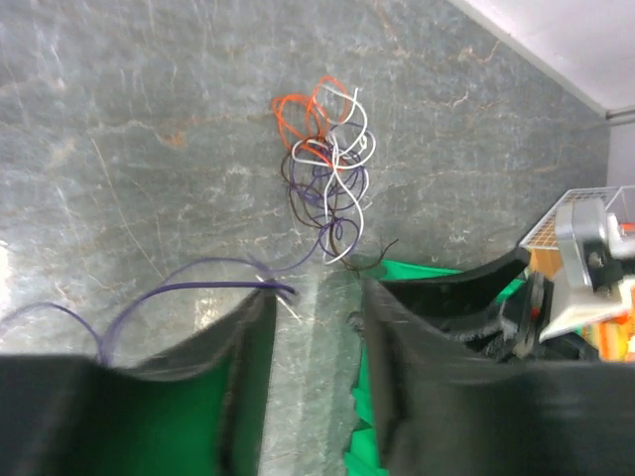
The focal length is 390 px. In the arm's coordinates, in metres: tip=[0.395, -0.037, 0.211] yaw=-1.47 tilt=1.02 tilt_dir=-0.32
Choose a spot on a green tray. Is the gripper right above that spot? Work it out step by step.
Green tray: at (360, 458)
Going straight down, the gripper lands at: (183, 267)
Gap right in the image: about 0.174 m
Gap up in the image: about -0.204 m
Image right, in the arm's axes = (cos(yaw), sin(yaw)) = (cos(-1.47), sin(-1.47)) = (0.101, -0.995)
Image up, in the arm's axes = (-sin(yaw), cos(yaw)) = (0.995, 0.101)
Move = gap right * image right + gap up * image up = 0.174 * (0.101, -0.995) + (-0.204) * (0.995, 0.101) = (-0.185, -0.194) m
Goal = tip + move = (0.395, -0.037) + (-0.185, -0.194) = (0.210, -0.231) m
Length of the move = sqrt((-0.185)^2 + (-0.194)^2) = 0.268 m
Lined up (within 0.02 m)? 0.268 >= 0.02, so no
